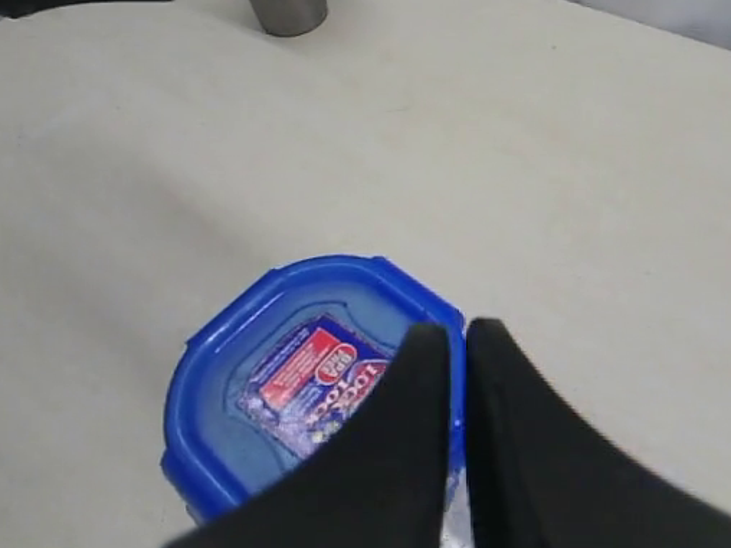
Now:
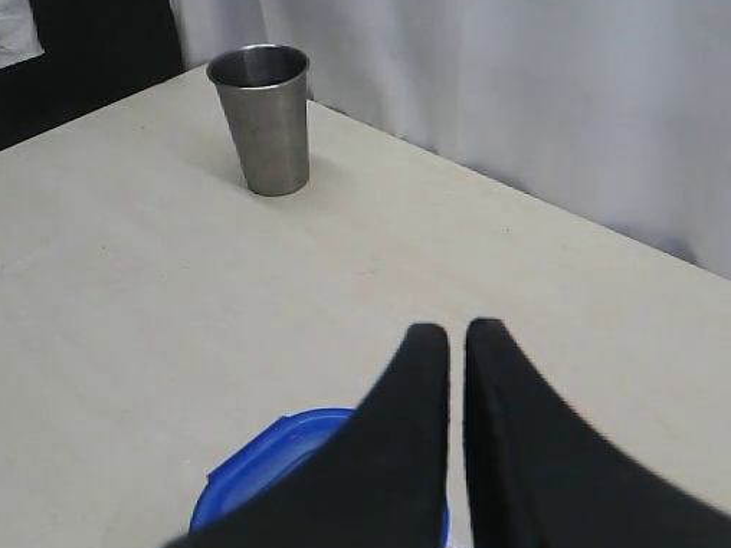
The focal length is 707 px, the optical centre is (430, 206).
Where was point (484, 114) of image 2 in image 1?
out of view
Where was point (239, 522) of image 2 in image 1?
on the gripper
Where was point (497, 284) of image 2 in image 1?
[543, 109]
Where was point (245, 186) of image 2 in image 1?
[259, 28]
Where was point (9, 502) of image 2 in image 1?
[48, 371]
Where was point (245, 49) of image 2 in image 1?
out of view
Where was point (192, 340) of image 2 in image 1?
[217, 197]
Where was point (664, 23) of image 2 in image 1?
out of view
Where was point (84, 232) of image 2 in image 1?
[97, 94]
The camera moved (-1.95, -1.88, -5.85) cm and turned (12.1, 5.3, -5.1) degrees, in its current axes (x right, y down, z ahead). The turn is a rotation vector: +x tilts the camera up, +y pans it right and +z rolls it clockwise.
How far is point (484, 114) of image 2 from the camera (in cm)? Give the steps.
In image 1: out of view, so can't triangulate
Depth ≈ 68.6 cm
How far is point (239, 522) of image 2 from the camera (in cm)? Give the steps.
In image 1: it moves with the camera, so can't triangulate
Depth ≈ 6.0 cm
